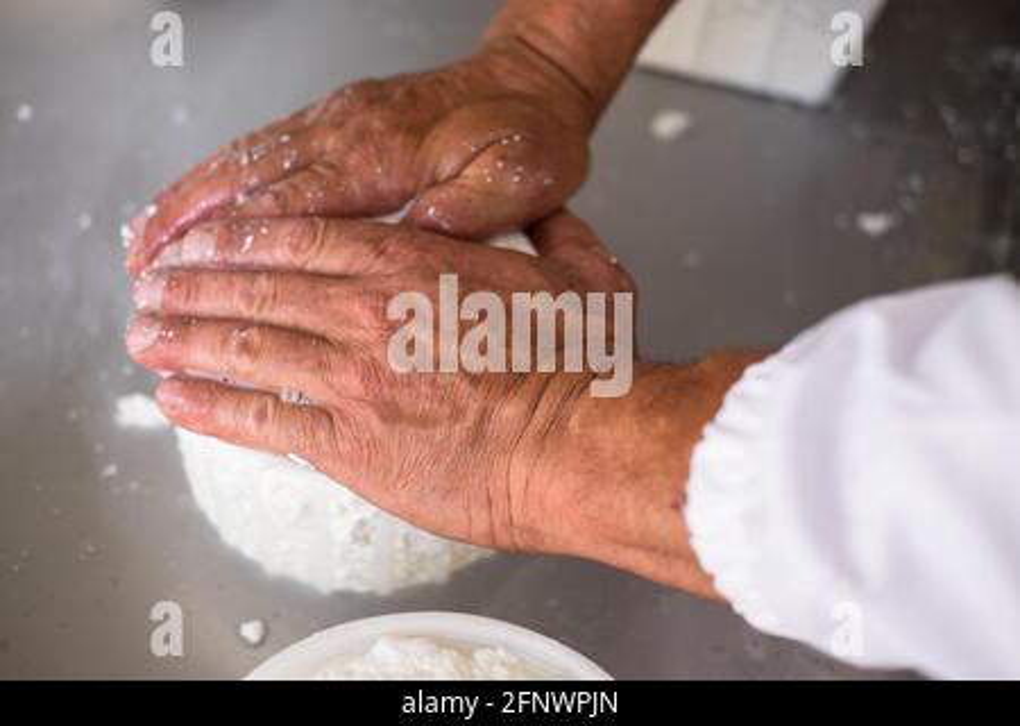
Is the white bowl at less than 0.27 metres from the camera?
No
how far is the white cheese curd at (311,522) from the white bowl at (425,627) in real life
0.067 metres
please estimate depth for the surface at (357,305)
0.630 metres
